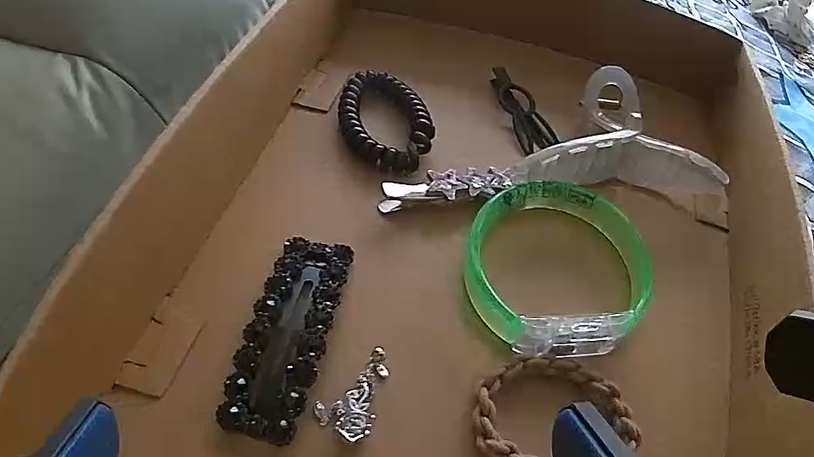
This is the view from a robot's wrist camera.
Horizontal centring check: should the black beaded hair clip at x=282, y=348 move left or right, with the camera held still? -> Right.
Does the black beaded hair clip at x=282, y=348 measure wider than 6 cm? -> No.
